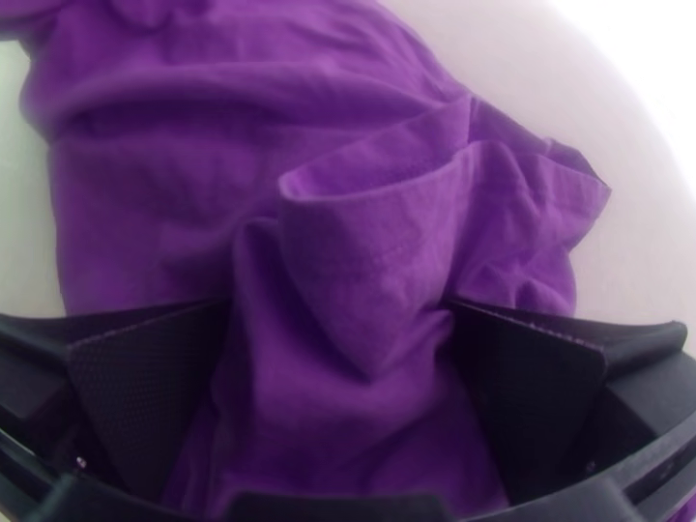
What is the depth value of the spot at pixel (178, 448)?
0.075 m
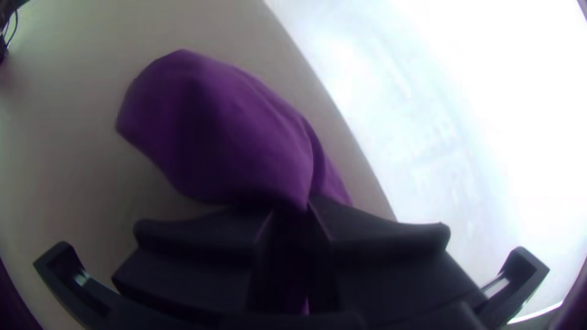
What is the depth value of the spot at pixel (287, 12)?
0.569 m
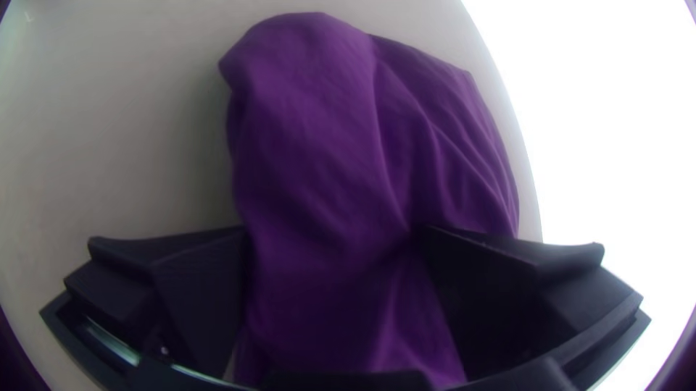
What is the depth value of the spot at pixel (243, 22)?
0.100 m
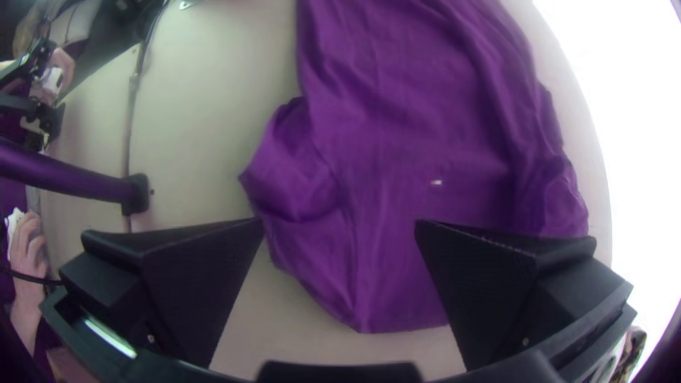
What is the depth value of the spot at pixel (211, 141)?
0.231 m
